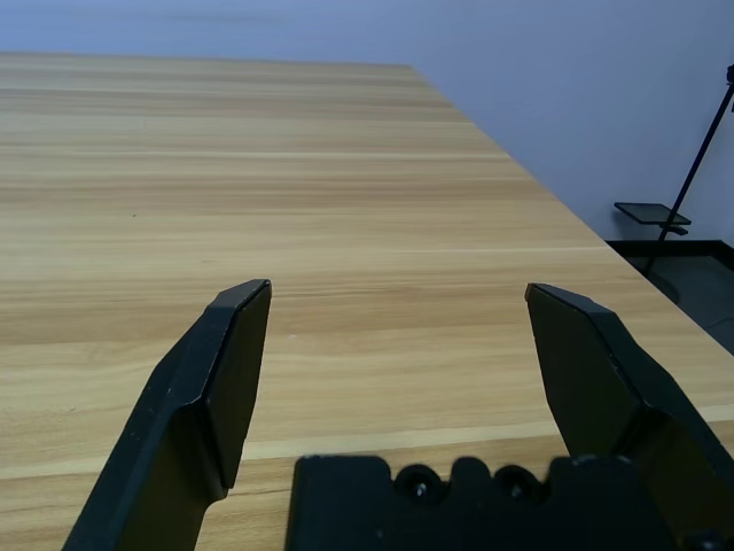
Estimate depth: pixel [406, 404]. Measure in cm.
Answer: 22.8 centimeters.
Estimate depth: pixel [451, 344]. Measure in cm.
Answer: 26.5 centimeters.
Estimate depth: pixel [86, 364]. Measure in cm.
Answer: 22.5 centimeters.
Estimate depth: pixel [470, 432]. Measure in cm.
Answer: 21.8 centimeters.
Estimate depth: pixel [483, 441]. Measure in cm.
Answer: 21.4 centimeters.
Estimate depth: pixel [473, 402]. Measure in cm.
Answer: 23.3 centimeters.
